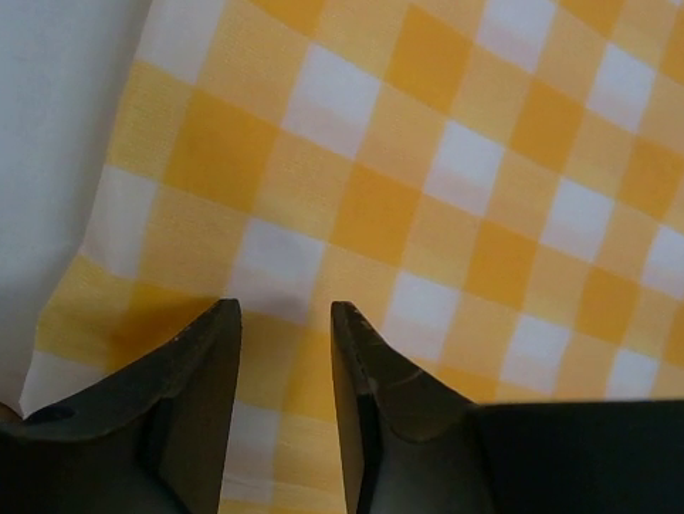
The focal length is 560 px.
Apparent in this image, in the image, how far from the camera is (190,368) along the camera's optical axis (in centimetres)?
9.4

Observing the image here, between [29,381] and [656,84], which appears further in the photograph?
[656,84]

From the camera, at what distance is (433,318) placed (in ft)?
0.606

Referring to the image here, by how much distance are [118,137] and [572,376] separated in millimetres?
181

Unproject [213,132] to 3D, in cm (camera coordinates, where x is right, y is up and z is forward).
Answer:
(-3.3, 3.1, 13.9)

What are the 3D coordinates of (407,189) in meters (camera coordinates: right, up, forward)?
(0.020, 0.021, 0.173)

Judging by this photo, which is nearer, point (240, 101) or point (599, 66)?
point (240, 101)

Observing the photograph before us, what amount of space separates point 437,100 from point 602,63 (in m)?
0.070

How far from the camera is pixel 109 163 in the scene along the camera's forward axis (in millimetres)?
130

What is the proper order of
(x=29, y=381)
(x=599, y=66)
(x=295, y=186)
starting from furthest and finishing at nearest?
(x=599, y=66) → (x=295, y=186) → (x=29, y=381)

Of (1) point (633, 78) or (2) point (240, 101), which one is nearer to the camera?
(2) point (240, 101)

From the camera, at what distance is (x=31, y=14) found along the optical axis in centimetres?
13.3

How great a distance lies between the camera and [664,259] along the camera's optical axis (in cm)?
22.5

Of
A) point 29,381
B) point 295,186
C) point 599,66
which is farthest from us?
point 599,66

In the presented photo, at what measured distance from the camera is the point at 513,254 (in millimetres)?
194

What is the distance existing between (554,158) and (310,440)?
12.6 cm

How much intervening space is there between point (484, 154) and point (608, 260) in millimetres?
70

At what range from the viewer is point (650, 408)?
0.036 metres

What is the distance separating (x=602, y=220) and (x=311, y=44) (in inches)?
5.04

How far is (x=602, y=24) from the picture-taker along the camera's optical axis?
196mm

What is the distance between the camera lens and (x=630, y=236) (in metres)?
0.216

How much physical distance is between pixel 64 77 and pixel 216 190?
49 mm

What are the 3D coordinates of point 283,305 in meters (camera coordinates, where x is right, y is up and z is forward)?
(-0.017, -0.014, 0.162)
